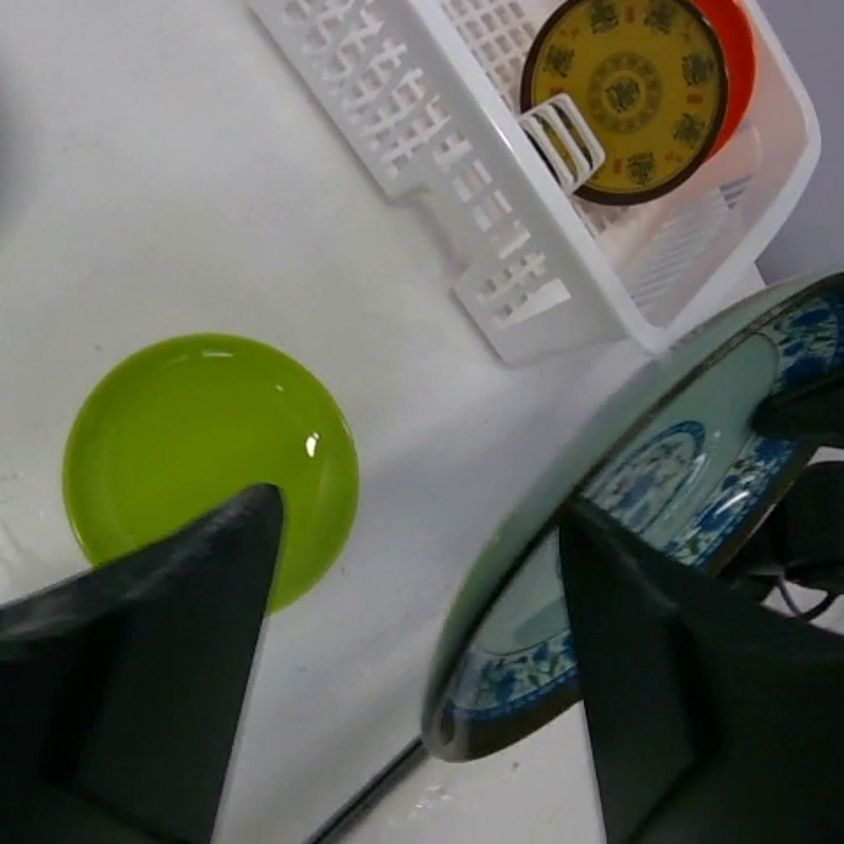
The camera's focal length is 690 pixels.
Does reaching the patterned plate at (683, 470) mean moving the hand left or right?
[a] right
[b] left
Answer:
a
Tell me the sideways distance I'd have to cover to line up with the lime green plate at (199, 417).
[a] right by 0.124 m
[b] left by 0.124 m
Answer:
b
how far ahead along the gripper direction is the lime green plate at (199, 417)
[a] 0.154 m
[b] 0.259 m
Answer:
a
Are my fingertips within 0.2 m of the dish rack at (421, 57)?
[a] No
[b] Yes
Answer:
a
